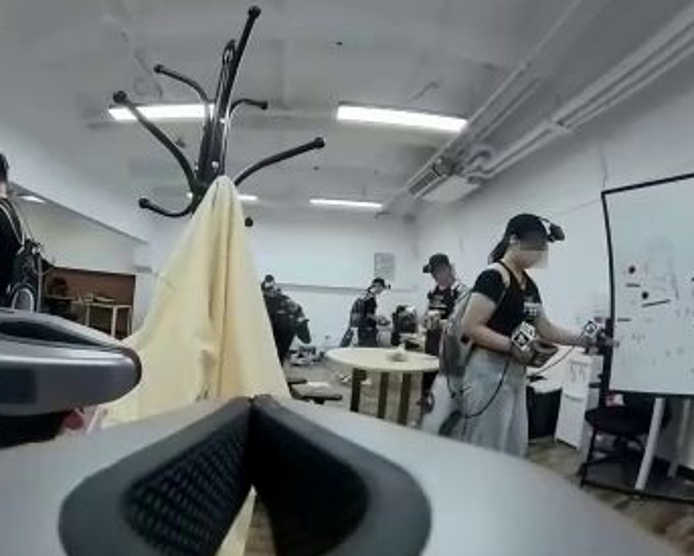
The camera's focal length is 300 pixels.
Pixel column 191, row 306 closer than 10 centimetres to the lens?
no
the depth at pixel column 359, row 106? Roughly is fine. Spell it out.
two hundred forty-six centimetres
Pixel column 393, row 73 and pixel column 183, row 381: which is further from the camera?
pixel column 393, row 73
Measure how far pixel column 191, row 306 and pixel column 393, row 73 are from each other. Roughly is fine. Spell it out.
three hundred fifty-six centimetres
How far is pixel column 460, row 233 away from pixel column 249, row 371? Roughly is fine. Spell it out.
five hundred eleven centimetres
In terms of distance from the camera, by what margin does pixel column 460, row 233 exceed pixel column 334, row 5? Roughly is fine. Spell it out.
two hundred eighty-six centimetres
